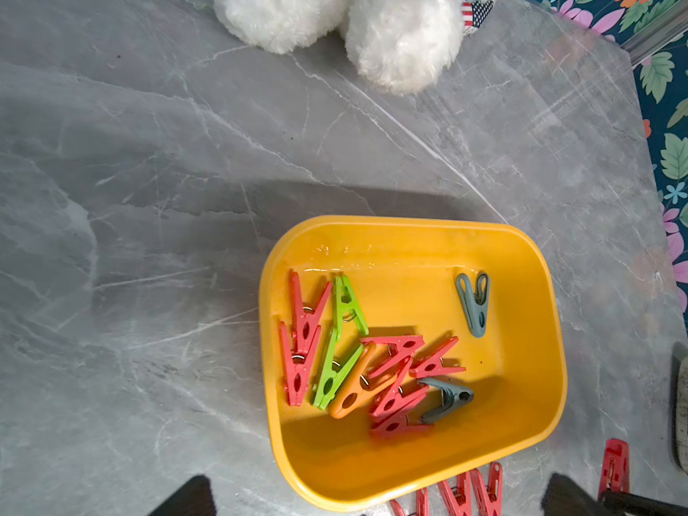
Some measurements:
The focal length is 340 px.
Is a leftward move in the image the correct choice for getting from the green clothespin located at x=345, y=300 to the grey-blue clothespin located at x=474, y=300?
No.

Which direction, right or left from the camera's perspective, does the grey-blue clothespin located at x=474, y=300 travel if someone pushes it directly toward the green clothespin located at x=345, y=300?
Left.

